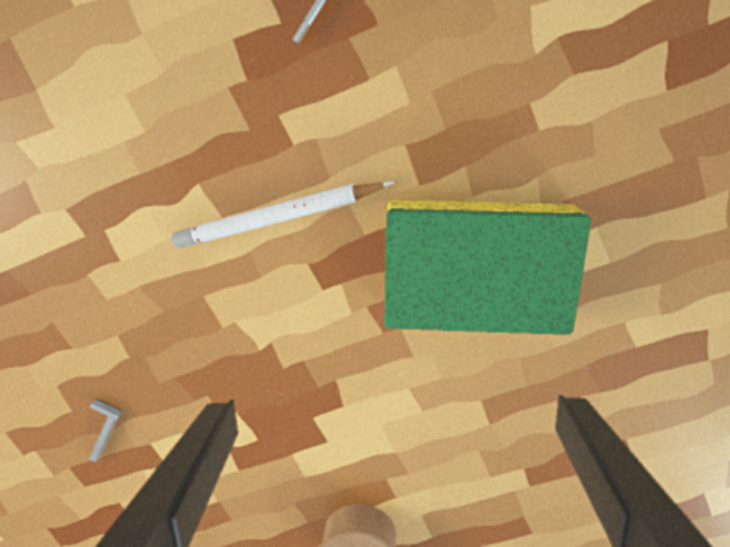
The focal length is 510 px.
Looking at this photo, what's the depth of the sponge seen at (484,266) in metres? Leave out the unit. Answer: 0.25
Tell me the distance between the pen seen at (274,213) and the cylinder seen at (359,528). (Unit: metres) Leave out the unit. Answer: 0.21
Is the cylinder seen at (359,528) less than 0.5 metres away from where the picture was taken? (yes/no) Answer: Yes.
Checking: how far is the sponge seen at (484,266) from the point at (388,134) in metres? Leave out the unit. Answer: 0.08
Camera-to-pen seen at (274,213) range in metres? Leave out the unit. Answer: 0.27
Find the depth of the hex key seen at (107,427). (Unit: metres) Leave out the unit. Answer: 0.33
